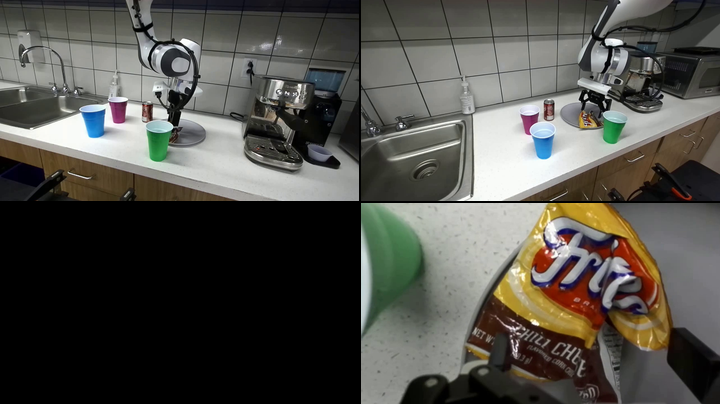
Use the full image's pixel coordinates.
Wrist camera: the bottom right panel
Query: What depth would a depth sensor at the camera report for point (666, 314)?
Result: 156 mm
Query: Identify whichever of point (628, 259) and point (701, 291) lies farther from the camera.
Result: Point (701, 291)
Query: Taking depth into account, what's the distance between point (503, 374) and point (666, 314)?
Result: 95 mm
Query: What is the depth value of point (591, 400)?
Result: 179 mm
Query: Is point (681, 218) or is point (503, 374) the farther one from the camera?
Result: Point (681, 218)
